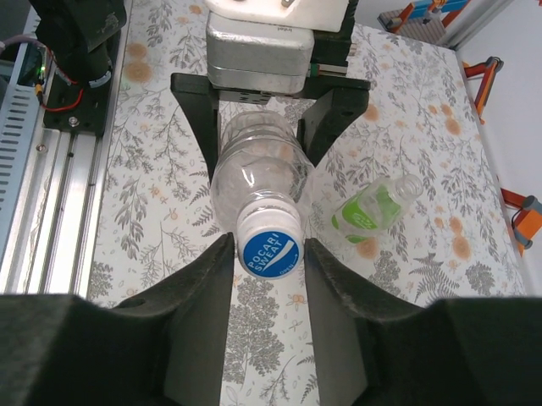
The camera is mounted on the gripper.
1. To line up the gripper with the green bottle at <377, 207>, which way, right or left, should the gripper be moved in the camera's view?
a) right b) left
a
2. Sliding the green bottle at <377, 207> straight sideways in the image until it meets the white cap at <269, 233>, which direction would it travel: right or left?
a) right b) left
b
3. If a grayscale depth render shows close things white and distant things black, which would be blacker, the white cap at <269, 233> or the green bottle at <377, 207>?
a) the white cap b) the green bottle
b
